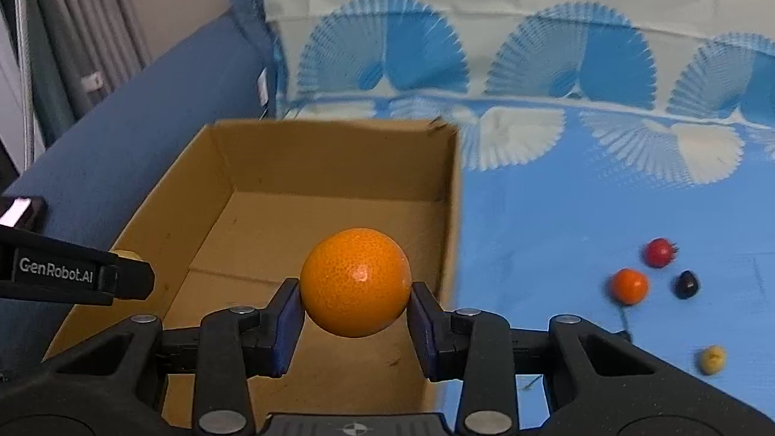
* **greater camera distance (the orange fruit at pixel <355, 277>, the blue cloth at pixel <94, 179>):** the blue cloth
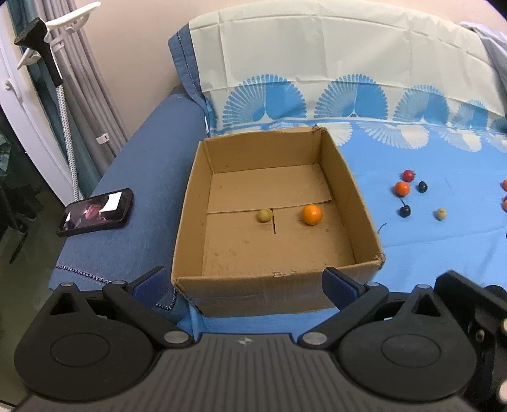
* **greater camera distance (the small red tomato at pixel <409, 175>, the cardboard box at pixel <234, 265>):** the small red tomato
